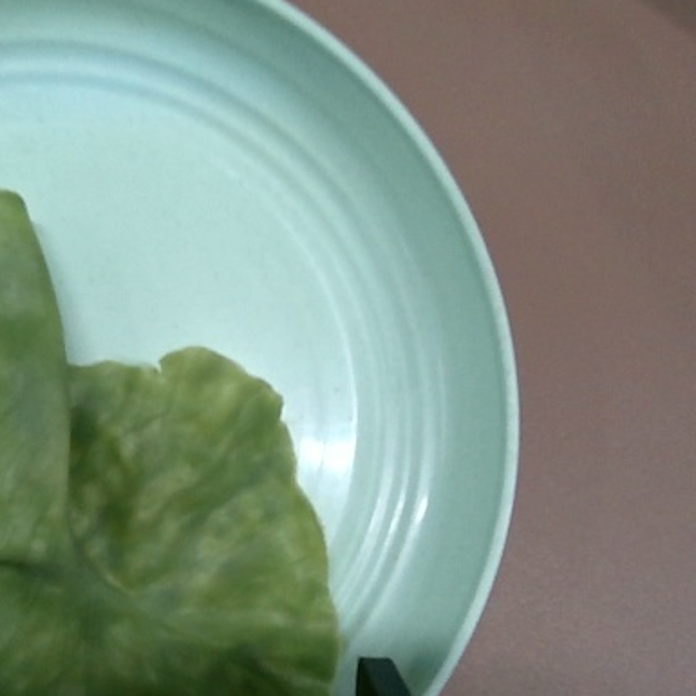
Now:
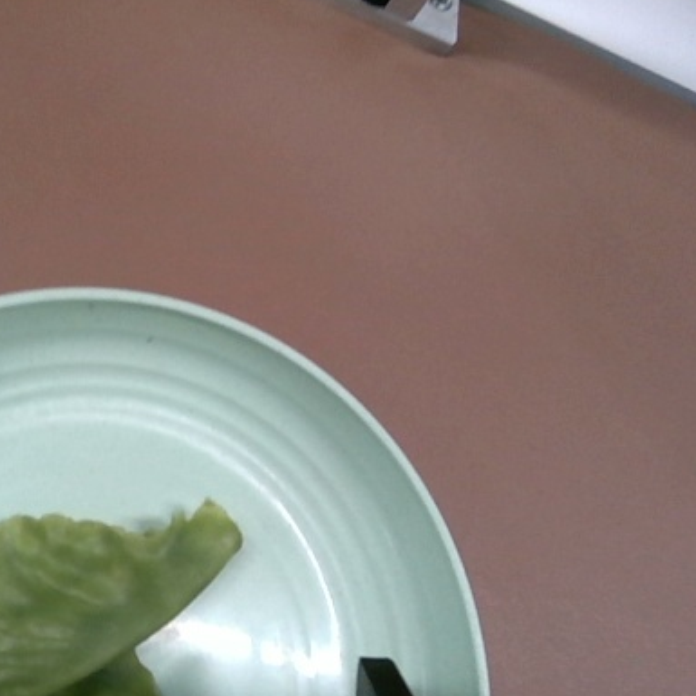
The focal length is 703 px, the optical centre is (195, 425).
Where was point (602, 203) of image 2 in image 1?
[675, 143]
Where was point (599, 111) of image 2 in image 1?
[677, 42]
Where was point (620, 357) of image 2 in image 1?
[686, 308]
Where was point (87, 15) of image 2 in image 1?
out of view
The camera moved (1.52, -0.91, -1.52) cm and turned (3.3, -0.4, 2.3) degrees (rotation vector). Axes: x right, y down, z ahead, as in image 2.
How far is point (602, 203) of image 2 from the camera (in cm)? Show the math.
Match in image 1: (675, 143)
Lens distortion: small
With the camera's turn undone = (675, 143) rotated by (-3.3, 0.4, -2.3) degrees = (661, 169)
Shift in x = 661 - 602 = 59 px
Pixels from centre = 661 - 195 = 466 px
Depth = (focal length * move right - pixels from centre * move ahead) / shift = (703 * 1.52 - 466 * (-1.52)) / 59 = (1068.56 - (-708.32)) / 59 = 1776.88 / 59 = 30.1 cm
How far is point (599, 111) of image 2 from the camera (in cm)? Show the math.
Match in image 1: (677, 42)
Lens distortion: small
With the camera's turn undone = (677, 42) rotated by (-3.3, 0.4, -2.3) degrees = (655, 73)
Shift in x = 655 - 599 = 56 px
Pixels from centre = 655 - 195 = 460 px
Depth = (focal length * move right - pixels from centre * move ahead) / shift = (703 * 1.52 - 460 * (-1.52)) / 56 = (1068.56 - (-699.2)) / 56 = 1767.76 / 56 = 31.6 cm
